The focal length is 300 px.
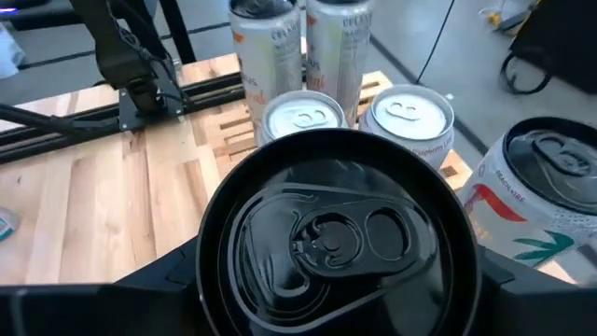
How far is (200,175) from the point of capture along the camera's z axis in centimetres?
54.4

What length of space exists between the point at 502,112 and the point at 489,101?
0.112 meters

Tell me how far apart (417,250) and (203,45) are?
8.929 ft

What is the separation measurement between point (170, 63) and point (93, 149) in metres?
0.271

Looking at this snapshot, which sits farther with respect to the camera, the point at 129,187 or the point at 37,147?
the point at 37,147

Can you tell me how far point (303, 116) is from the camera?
20.8 centimetres

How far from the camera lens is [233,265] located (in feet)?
0.237

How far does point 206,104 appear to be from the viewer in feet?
2.127

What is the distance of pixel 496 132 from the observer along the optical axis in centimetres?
171.1

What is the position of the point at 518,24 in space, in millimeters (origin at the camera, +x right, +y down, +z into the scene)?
(1798, -1172, 2399)

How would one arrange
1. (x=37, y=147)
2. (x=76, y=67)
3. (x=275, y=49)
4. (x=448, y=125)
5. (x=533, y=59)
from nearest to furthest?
(x=448, y=125) → (x=275, y=49) → (x=37, y=147) → (x=533, y=59) → (x=76, y=67)

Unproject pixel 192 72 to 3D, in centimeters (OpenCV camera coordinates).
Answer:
(-25.2, -23.8, 73.1)

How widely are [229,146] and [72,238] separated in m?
0.329

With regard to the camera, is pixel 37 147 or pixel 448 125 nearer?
pixel 448 125

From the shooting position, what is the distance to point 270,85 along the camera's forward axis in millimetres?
266

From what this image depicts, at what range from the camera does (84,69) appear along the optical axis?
228.0 cm

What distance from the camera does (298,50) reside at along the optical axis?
257mm

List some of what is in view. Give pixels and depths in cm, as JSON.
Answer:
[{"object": "white can", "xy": [547, 202], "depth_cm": 12.0}]
